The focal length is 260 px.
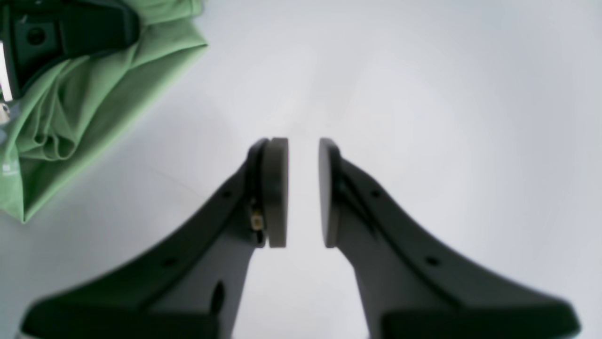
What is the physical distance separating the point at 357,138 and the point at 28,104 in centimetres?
20.5

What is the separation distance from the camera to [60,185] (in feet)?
0.56

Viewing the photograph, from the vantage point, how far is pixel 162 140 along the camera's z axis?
190 millimetres

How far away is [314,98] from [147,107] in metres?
0.13

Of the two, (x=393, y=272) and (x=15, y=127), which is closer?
(x=393, y=272)

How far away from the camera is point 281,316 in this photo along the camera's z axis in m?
0.19

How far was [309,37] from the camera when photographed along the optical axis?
0.22 meters

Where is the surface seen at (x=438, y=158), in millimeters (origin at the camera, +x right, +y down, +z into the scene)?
(117, -9, 220)

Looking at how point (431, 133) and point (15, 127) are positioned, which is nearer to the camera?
point (15, 127)

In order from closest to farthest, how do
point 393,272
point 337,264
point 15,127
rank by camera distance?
point 393,272
point 15,127
point 337,264

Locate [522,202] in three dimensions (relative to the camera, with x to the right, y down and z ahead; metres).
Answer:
(0.195, 0.028, 0.225)

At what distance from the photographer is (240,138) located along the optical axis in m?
0.20

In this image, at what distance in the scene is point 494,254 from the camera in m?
0.22

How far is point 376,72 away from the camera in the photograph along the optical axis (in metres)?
0.22

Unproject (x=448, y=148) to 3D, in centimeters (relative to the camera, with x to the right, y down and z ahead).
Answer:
(12.8, -1.8, 22.3)

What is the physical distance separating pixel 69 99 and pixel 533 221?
0.36 metres

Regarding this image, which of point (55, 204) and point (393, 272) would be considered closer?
point (393, 272)

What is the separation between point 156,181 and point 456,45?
11.08 inches

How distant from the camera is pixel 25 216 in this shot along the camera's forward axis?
6.38 inches

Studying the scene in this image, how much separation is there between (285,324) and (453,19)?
0.30 m

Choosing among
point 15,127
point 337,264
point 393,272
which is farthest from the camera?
point 337,264

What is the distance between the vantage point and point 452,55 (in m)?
0.23

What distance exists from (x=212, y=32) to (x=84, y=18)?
0.09 m
